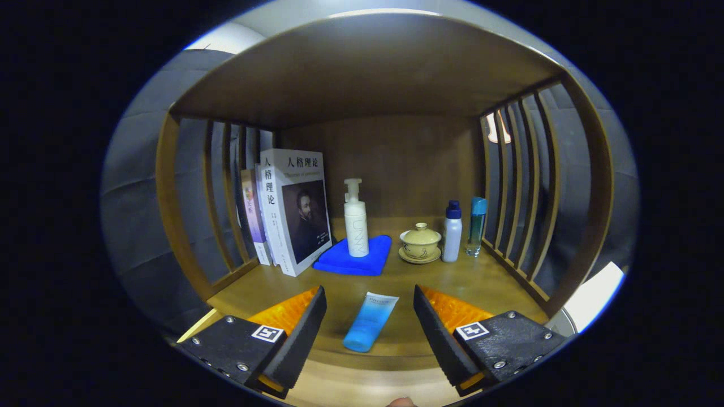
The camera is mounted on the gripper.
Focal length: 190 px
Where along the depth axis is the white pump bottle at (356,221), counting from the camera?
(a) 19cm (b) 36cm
(b) 36cm
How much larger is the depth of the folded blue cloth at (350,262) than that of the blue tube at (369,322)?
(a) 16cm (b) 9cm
(a) 16cm
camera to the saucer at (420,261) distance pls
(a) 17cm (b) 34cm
(b) 34cm
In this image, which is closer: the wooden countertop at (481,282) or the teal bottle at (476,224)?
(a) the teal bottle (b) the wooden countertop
(b) the wooden countertop
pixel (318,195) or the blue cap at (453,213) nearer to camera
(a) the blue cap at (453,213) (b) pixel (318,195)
(a) the blue cap at (453,213)
